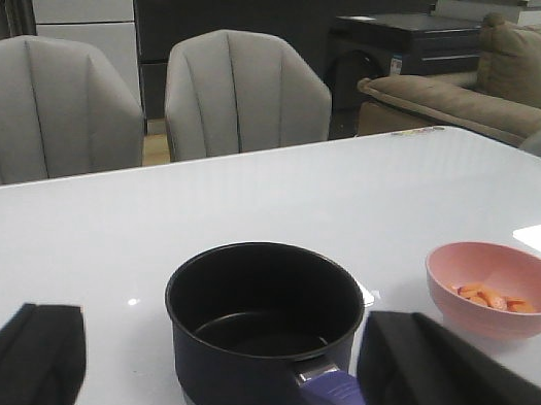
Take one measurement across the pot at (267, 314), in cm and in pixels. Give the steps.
Physical size ~ 14.9 cm
Edges: (175, 364), (352, 343)
Size in pixels = sqrt((352 - 175)**2 + (364 - 343)**2) = 178 px
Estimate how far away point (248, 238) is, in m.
0.70
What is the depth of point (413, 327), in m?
0.10
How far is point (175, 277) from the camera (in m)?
0.45
